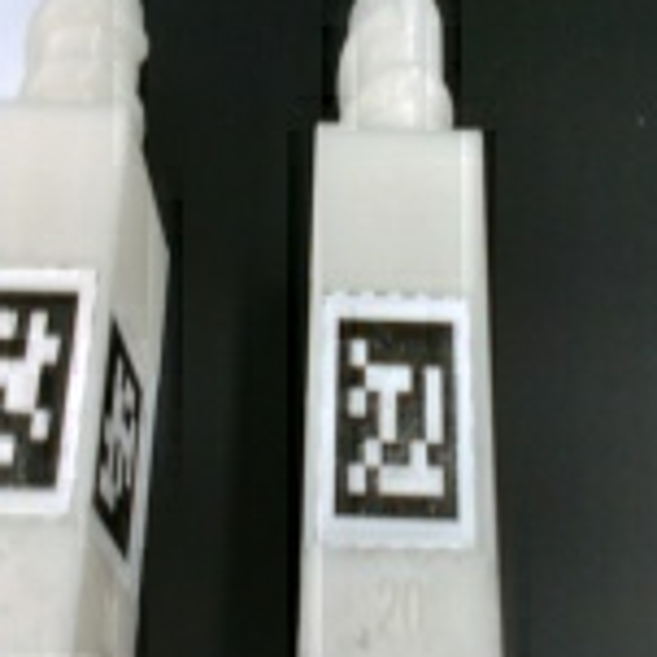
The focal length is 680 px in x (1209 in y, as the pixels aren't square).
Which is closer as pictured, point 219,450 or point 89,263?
point 89,263

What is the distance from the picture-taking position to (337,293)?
4.50 inches

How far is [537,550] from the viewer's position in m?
0.134

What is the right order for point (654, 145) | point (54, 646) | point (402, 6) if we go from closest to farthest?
1. point (54, 646)
2. point (402, 6)
3. point (654, 145)

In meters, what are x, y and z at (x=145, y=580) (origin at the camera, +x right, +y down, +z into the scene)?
(-0.035, 0.027, 0.134)

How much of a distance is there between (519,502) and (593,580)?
1.6cm

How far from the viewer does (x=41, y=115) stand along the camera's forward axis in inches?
4.87

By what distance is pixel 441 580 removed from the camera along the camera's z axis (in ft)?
0.330

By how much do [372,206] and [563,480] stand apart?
0.173 ft

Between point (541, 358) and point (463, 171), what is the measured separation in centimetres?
3.7

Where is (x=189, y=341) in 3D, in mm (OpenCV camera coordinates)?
(-29, 2, 147)

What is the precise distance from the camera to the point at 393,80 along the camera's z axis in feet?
0.432

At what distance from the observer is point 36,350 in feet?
0.367

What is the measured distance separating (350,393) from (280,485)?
34mm

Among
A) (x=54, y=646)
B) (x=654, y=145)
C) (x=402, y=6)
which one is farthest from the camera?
(x=654, y=145)

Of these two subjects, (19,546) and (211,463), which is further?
(211,463)

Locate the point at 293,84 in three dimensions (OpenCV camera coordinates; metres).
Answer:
(-0.008, -0.032, 0.163)

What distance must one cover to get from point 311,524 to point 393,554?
0.013 m

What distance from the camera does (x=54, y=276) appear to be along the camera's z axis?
0.115 meters

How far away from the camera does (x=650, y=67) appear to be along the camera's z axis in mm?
163

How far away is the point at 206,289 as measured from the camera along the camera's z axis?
150 millimetres

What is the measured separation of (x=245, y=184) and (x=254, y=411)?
0.103 ft
